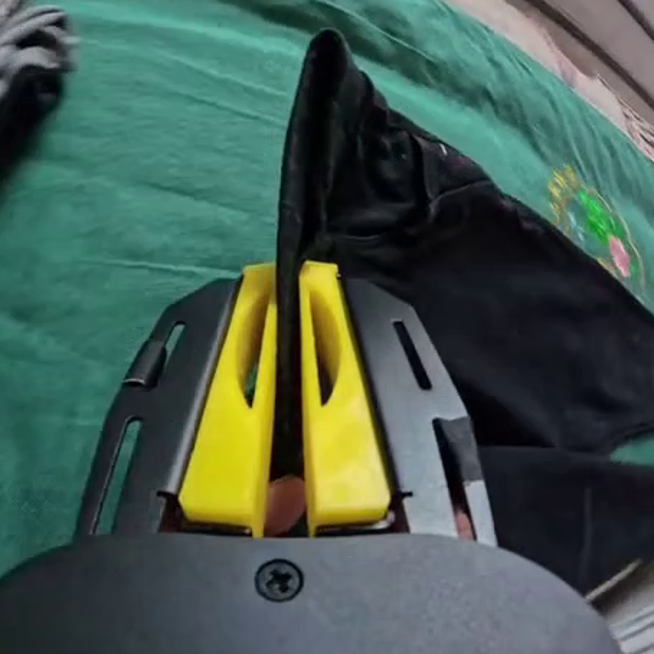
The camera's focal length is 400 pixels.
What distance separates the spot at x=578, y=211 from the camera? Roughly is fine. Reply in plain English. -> 21in from the camera.
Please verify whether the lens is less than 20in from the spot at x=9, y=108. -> Yep.
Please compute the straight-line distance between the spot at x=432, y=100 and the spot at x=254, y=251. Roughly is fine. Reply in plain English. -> 13in or so.
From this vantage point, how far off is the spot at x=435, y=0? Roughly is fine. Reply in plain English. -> The depth is 19in.
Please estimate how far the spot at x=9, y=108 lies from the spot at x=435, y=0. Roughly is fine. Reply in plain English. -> 24in or so.
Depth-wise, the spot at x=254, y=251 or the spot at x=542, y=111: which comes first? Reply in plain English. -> The spot at x=254, y=251 is the nearer one.
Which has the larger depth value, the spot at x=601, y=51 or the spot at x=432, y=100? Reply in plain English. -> It's the spot at x=601, y=51.
